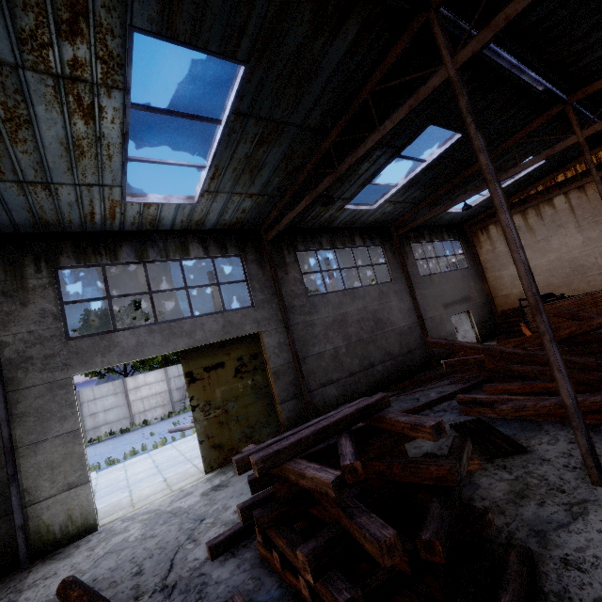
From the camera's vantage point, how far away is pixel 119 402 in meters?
22.3

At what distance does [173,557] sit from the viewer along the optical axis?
561 cm

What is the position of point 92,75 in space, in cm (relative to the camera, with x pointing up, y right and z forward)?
(377, -349, 504)

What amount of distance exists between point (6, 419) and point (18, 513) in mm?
2060

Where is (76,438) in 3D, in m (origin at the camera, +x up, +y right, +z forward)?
(-3.50, -5.69, 7.64)

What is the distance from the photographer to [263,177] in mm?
9039

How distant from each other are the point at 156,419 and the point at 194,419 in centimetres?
1573

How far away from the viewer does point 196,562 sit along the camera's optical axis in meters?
5.29

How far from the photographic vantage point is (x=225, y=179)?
28.1ft

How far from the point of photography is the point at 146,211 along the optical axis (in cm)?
882

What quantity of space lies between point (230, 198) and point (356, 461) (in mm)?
8315

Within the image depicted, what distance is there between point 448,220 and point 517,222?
412 centimetres

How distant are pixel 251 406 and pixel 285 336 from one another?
9.16ft

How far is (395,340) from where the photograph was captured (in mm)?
14672

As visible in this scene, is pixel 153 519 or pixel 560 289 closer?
pixel 153 519

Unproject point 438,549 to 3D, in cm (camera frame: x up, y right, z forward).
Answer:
(-264, 146, 319)

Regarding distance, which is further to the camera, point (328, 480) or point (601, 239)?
point (601, 239)

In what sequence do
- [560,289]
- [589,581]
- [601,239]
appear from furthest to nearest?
1. [560,289]
2. [601,239]
3. [589,581]

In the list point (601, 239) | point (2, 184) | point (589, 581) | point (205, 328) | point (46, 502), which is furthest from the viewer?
point (601, 239)

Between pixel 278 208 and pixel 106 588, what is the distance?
10.3 m

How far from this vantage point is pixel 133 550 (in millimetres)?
6184

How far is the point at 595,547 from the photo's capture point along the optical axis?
363 centimetres

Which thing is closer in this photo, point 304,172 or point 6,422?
point 6,422
